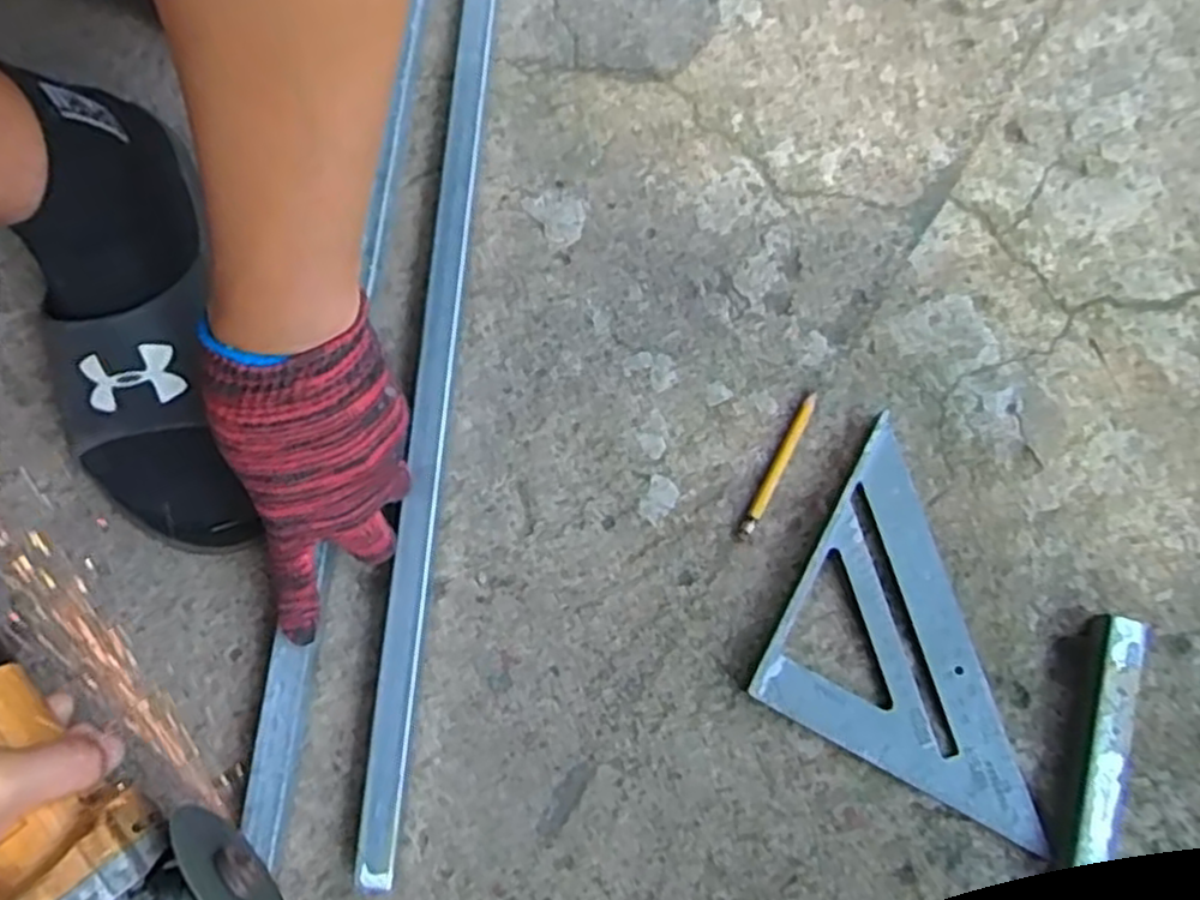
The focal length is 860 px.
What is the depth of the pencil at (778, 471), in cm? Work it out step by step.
Edges: (815, 392), (741, 538)
Physical span across the view ~ 9.6 cm
Apparent span = sqrt((815 - 741)**2 + (538 - 392)**2) = 164 px
Distance = focal length * physical span / apparent span = 860 * 9.6 / 164 = 50.3 cm
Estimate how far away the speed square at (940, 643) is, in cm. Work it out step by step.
Edges: (881, 413), (1047, 857)
Physical span across the view ~ 26.3 cm
Apparent span = sqrt((1047 - 881)**2 + (857 - 413)**2) = 474 px
Distance = focal length * physical span / apparent span = 860 * 26.3 / 474 = 47.7 cm
